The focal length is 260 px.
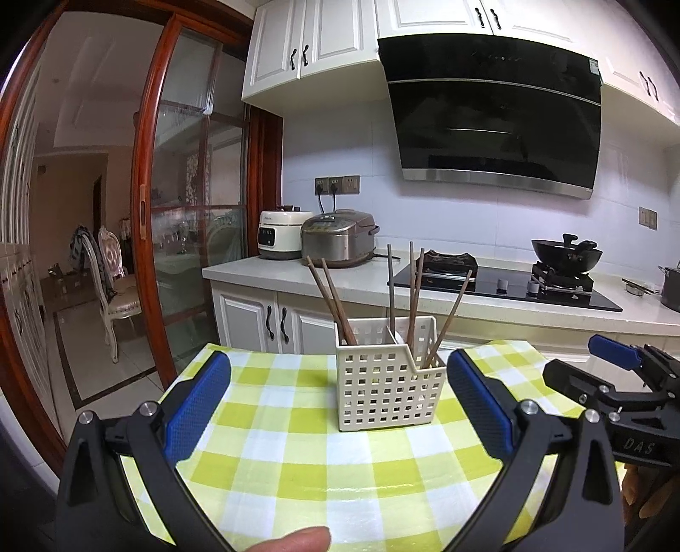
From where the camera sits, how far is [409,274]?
2.840 feet

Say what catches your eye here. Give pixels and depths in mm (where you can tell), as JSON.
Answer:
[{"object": "black wok", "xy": [567, 253]}, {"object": "sliding glass door", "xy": [191, 221]}, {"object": "gas hob", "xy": [501, 283], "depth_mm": 640}, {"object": "kitchen counter", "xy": [365, 289], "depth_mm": 717}, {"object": "green-and-white checked table", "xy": [288, 446], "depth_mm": 297}, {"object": "white perforated utensil holder", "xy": [389, 378], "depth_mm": 308}]

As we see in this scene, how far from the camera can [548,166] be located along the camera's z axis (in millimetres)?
729

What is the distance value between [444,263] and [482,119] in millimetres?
587

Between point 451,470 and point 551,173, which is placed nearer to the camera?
point 451,470

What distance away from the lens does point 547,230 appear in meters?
0.896

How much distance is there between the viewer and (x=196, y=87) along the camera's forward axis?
0.885 m

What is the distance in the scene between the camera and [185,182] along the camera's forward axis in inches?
39.79

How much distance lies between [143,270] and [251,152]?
88.1 cm

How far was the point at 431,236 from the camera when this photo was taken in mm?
1155

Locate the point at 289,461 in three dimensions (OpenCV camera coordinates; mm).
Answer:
(-63, 230, 271)

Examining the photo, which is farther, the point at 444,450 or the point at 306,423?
the point at 306,423

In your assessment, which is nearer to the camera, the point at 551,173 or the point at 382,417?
the point at 382,417

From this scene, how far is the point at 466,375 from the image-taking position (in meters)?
0.094

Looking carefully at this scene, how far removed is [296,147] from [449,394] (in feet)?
4.659

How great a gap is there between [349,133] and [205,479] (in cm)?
142.0

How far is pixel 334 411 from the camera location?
373 millimetres

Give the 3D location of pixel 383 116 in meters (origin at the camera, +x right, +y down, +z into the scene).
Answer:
(0.222, -0.809, 1.104)
